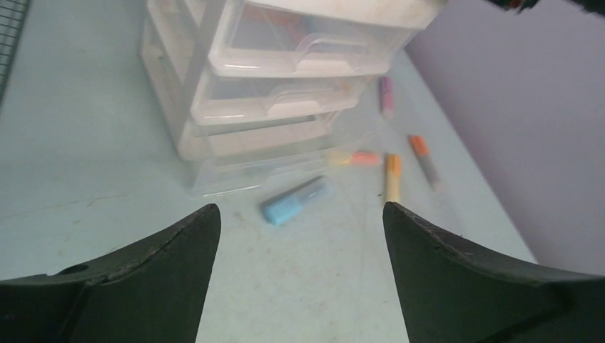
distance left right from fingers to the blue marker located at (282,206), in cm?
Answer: left 2.3 centimeters
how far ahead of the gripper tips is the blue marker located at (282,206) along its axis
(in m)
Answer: 0.115 meters
